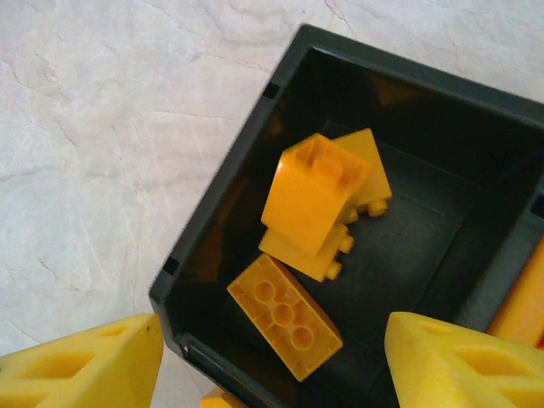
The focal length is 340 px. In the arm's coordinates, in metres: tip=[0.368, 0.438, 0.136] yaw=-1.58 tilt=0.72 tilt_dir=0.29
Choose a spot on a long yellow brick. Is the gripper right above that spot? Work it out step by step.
Long yellow brick: at (285, 316)
Where the gripper would land: (316, 305)
Offset right in the image ≈ -0.017 m
Offset up in the image ≈ -0.006 m
Image right, in the arm's axes = (cos(yaw), sin(yaw)) = (cos(-1.58), sin(-1.58)) = (-0.009, -1.000)
Image up, in the arm's axes = (-sin(yaw), cos(yaw)) = (1.000, -0.009)
Move = offset right · image right + offset up · image up = -0.017 · (-0.009, -1.000) + (-0.006) · (1.000, -0.009) = (-0.006, 0.017) m
Target = tip + move = (0.368, 0.438) + (-0.006, 0.017) = (0.362, 0.455) m
Length of the move = √((-0.006)² + 0.017²) = 0.018 m
Lined up (within 0.02 m)? 0.018 < 0.02, so yes
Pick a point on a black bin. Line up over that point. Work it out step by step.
Black bin: at (223, 201)
Where the gripper would land: (316, 305)
Offset right in the image ≈ -0.031 m
Offset up in the image ≈ 0.049 m
Image right, in the arm's axes = (cos(yaw), sin(yaw)) = (cos(-1.58), sin(-1.58)) = (-0.009, -1.000)
Image up, in the arm's axes = (-sin(yaw), cos(yaw)) = (1.000, -0.009)
Move = offset right · image right + offset up · image up = -0.031 · (-0.009, -1.000) + 0.049 · (1.000, -0.009) = (0.049, 0.031) m
Target = tip + move = (0.368, 0.438) + (0.049, 0.031) = (0.417, 0.469) m
Length of the move = √(0.049² + 0.031²) = 0.058 m
Already lined up (within 0.02 m)? 0.058 ≥ 0.02, so no
